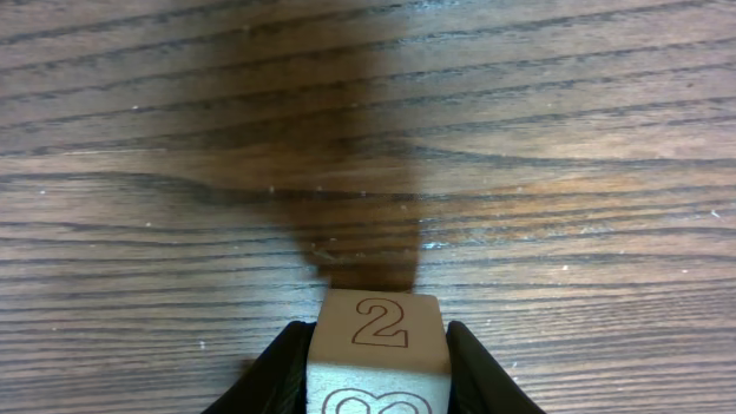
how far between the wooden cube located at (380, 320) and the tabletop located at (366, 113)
5.0 cm.
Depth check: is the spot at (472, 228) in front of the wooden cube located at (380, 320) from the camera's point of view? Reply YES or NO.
NO.
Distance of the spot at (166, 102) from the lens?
8.9 cm.
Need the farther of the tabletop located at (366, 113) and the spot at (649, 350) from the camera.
The spot at (649, 350).
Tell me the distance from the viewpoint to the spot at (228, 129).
9.3 cm.
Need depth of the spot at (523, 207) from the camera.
10.8 cm.
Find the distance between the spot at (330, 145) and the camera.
9.7 cm.
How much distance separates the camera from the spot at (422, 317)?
9.2 cm.
